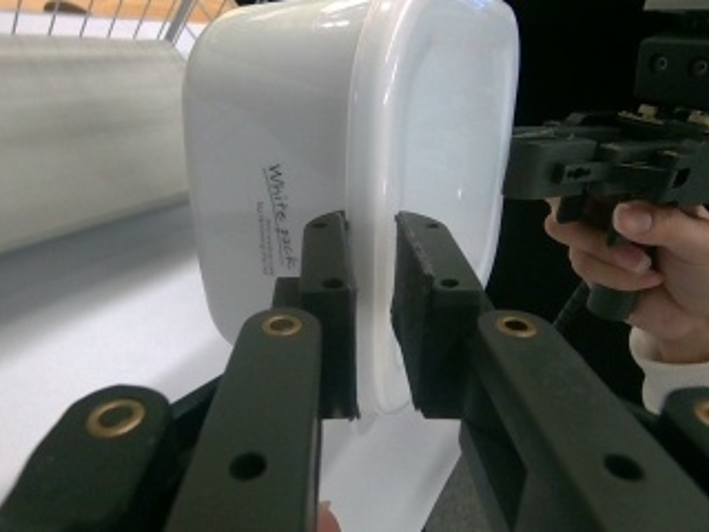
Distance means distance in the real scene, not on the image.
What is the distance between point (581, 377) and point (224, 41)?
5.27 inches

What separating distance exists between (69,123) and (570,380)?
1.203 ft

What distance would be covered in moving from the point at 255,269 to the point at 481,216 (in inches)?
3.87

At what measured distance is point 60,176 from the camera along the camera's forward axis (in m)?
0.303

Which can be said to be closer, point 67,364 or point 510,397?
point 510,397

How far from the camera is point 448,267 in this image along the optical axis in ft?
0.290

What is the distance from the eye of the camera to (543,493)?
53 millimetres

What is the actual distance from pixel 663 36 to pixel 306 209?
0.723 ft

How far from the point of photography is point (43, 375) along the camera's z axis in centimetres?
25.0

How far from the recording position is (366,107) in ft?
0.353

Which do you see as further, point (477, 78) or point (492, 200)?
point (492, 200)

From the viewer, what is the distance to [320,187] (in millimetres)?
134

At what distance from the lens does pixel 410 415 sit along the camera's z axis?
418 mm

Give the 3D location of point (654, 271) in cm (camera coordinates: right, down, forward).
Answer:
(16.1, 0.3, 26.2)

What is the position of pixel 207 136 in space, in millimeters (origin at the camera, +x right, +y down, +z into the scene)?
(-48, -42, 154)

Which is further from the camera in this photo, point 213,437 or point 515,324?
point 515,324

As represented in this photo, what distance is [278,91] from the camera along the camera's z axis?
0.431 feet

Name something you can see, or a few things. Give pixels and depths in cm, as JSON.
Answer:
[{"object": "container", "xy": [335, 145], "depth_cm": 12.4}]
